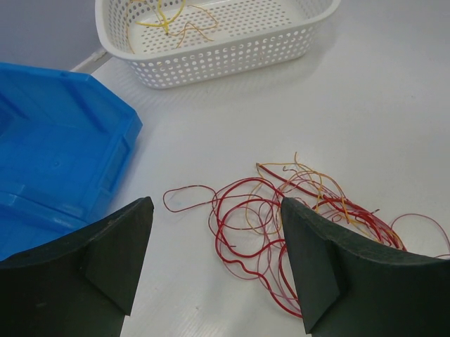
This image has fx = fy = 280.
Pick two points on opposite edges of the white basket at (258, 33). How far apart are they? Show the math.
True size ~ 30.5 cm
Edges: (102, 44), (311, 44)
Size in the image = 311 - 102 = 209 px
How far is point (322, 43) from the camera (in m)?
0.47
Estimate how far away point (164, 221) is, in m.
0.34
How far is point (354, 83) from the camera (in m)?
0.43
